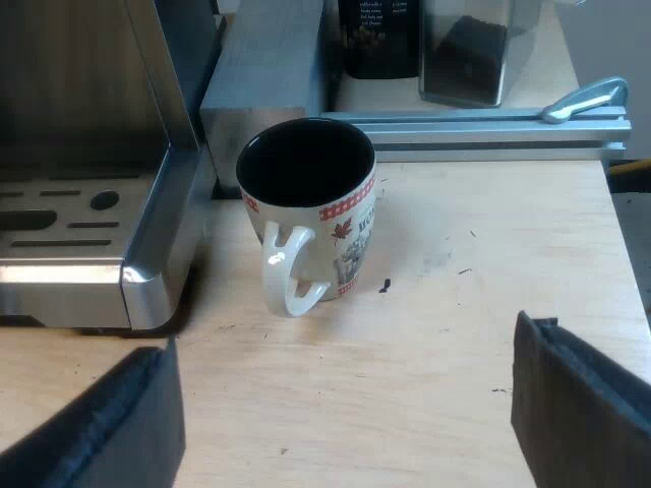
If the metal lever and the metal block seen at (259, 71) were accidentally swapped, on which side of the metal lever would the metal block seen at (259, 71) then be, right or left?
Right
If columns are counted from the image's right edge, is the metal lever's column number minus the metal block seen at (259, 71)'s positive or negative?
Negative
